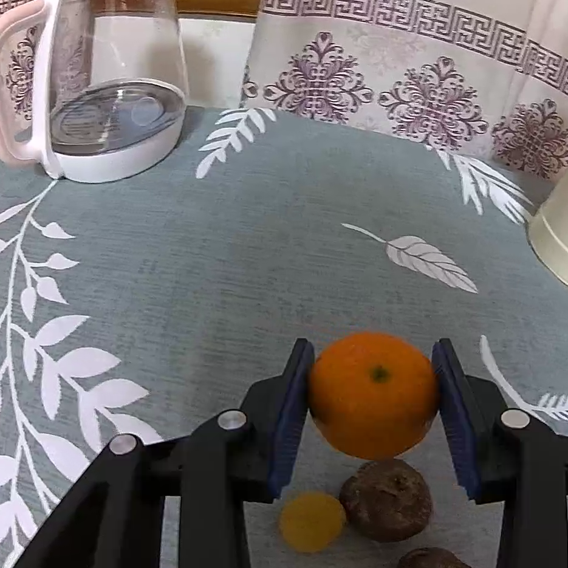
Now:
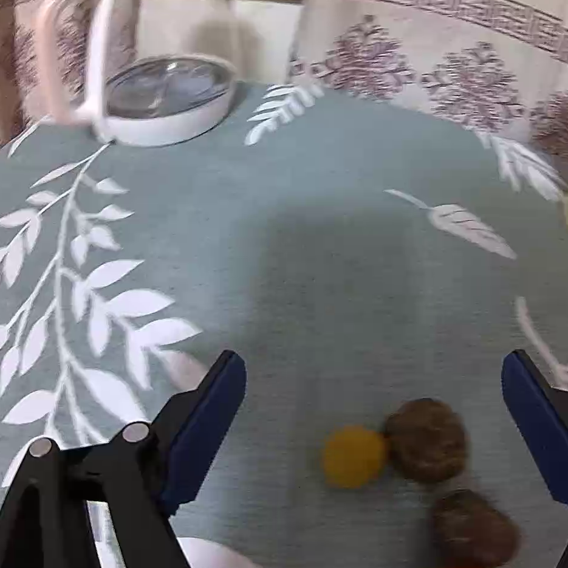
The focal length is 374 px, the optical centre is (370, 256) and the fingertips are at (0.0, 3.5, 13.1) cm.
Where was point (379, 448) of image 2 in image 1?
[339, 512]
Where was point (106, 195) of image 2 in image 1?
[53, 241]
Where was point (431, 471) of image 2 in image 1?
[393, 530]
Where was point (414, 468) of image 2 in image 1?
[376, 528]
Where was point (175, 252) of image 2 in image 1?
[123, 306]
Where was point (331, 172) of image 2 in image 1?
[283, 207]
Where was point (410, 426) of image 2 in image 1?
[370, 489]
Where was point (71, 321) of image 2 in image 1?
[24, 381]
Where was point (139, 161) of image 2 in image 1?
[86, 202]
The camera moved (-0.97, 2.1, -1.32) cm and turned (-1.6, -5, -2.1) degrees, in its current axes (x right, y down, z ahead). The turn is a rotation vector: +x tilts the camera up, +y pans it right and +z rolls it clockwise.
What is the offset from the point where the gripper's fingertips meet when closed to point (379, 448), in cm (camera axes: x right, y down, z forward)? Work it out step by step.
Same point in image 1: (339, 512)
Lens distortion: too large to triangulate
Depth: about 14.4 cm
Right of the camera: about 0.4 cm
Down from the camera: about 8.2 cm
From the fingertips = (right, down, depth) - fingertips = (0.4, 8.2, 14.4) - (0.0, 3.5, 13.1) = (0.4, 4.7, 1.3) cm
If I closed now, would that point be between the fingertips? no
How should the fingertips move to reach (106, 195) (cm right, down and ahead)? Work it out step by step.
Same point in image 1: (53, 241)
Lens distortion: too large to triangulate
Depth: about 22.3 cm
Right of the camera: about -19.5 cm
Down from the camera: about -4.5 cm
From the fingertips = (right, down, depth) - fingertips = (-19.5, -4.5, 22.3) - (0.0, 3.5, 13.1) = (-19.5, -8.0, 9.2) cm
If I closed now, would that point be between the fingertips? no
